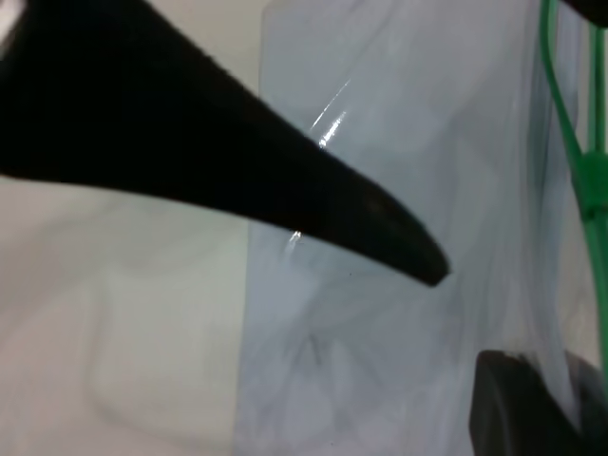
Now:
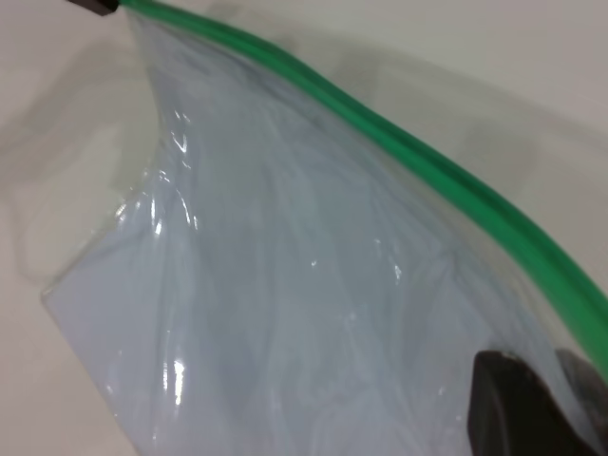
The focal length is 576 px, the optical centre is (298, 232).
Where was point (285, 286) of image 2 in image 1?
[425, 297]
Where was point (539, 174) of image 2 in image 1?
out of view
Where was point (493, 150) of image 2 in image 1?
out of view
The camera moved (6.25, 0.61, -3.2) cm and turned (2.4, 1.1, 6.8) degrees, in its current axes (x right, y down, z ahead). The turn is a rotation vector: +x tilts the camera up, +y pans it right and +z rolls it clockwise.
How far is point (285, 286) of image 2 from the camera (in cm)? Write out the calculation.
Same point in image 1: (425, 297)
Lens distortion: small
With the camera's turn undone = (425, 297) rotated by (-2.4, -1.1, -6.8) degrees = (422, 306)
Disparity in x = 422 - 285 = 137 px
Pixels from centre = 422 - 298 = 124 px
Depth = (focal length * move right - pixels from centre * move ahead) / disparity = (576 * 6.25 - 124 * (-3.2)) / 137 = (3600 - (-396.8)) / 137 = 3996.8 / 137 = 29.2 cm
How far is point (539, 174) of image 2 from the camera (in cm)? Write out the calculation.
Same point in image 1: out of view, so can't triangulate
Depth ~ 26.9 cm
